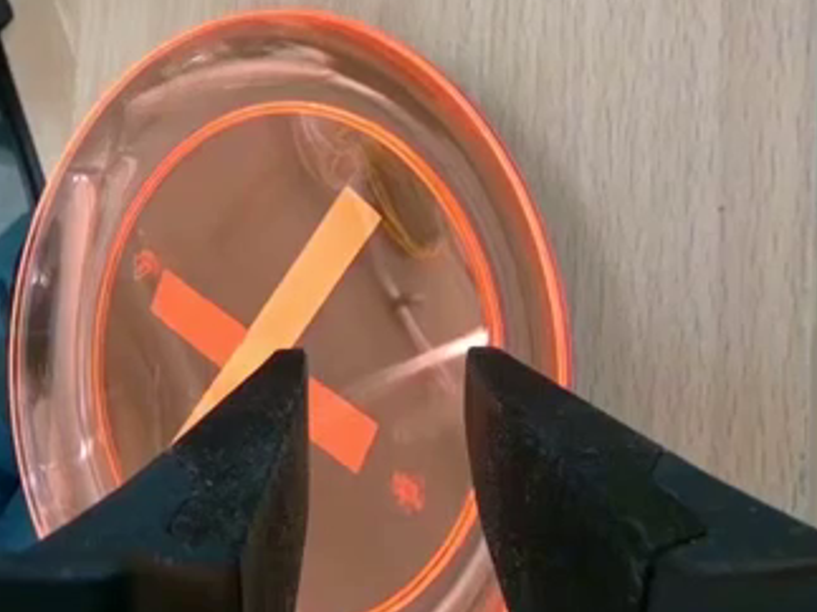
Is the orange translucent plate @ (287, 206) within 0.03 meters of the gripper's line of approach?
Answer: yes
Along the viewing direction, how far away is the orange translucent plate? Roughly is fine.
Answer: 0.19 meters
